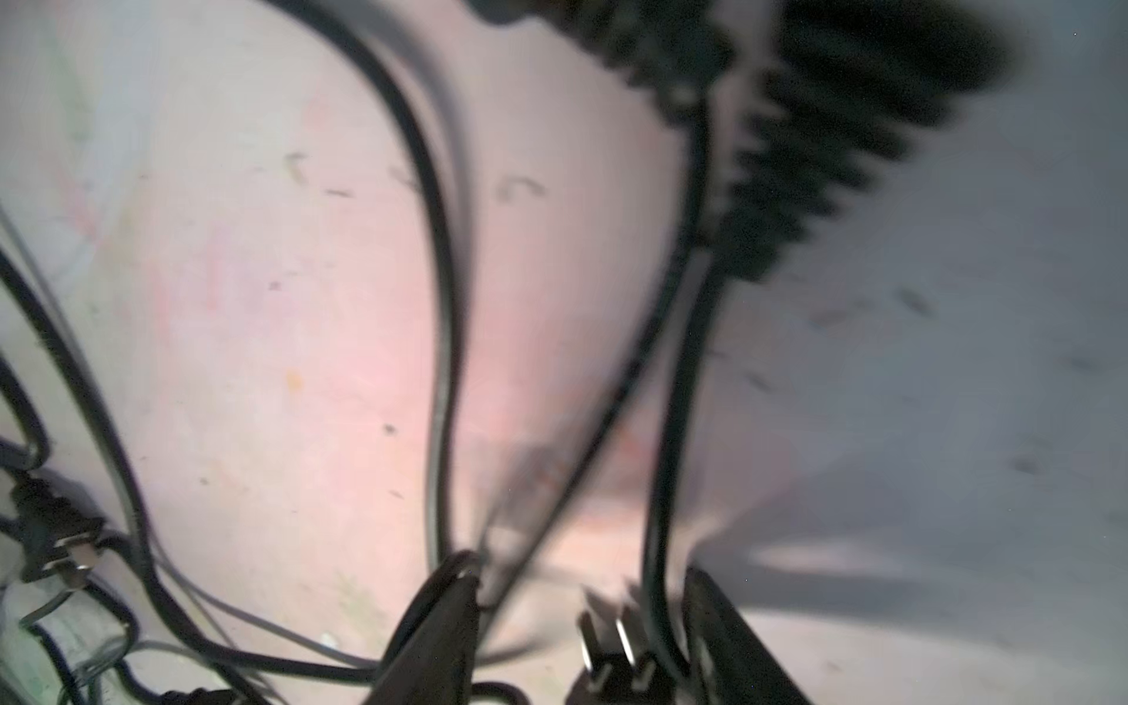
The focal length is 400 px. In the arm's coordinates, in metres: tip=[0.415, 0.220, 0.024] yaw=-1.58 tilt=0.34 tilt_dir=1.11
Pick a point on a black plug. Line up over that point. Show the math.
Black plug: pixel (615, 654)
Where the gripper would land: (579, 560)
Offset right in the image ≈ 0.010 m
Offset up in the image ≈ -0.026 m
Image right, in the arm's axes = (cos(yaw), sin(yaw)) = (cos(-1.58), sin(-1.58)) = (-0.009, -1.000)
Image up, in the arm's axes = (-sin(yaw), cos(yaw)) = (1.000, -0.009)
Move = offset right × image right + offset up × image up = 0.010 × (-0.009, -1.000) + (-0.026) × (1.000, -0.009) = (-0.026, -0.010) m
Goal = tip + move = (0.415, 0.220) + (-0.026, -0.010) = (0.389, 0.210) m
Length of the move = √((-0.026)² + (-0.010)²) = 0.028 m
Lined up before moving (within 0.02 m)? 0.028 ≥ 0.02, so no
